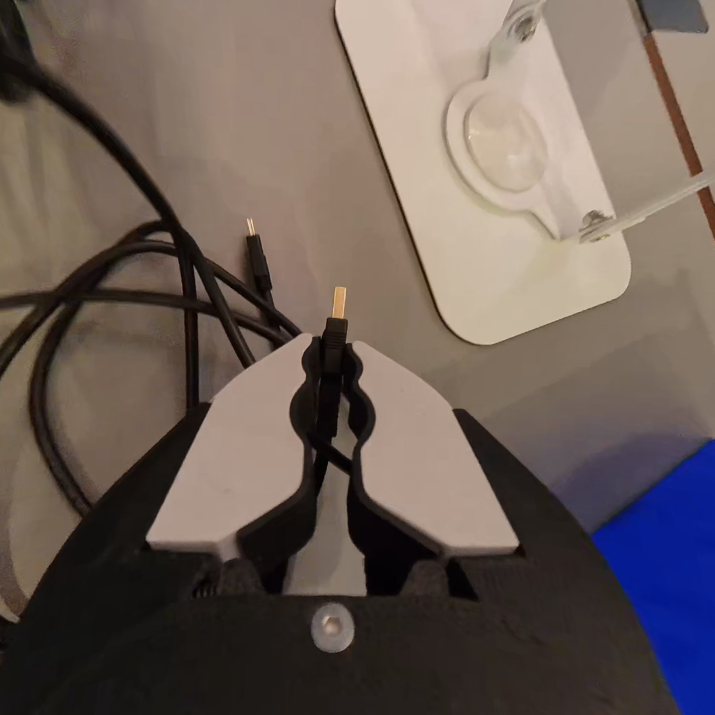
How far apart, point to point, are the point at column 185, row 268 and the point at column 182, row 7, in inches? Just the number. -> 5.5
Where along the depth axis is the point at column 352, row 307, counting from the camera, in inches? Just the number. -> 7.6
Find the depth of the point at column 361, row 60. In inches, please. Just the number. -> 8.4
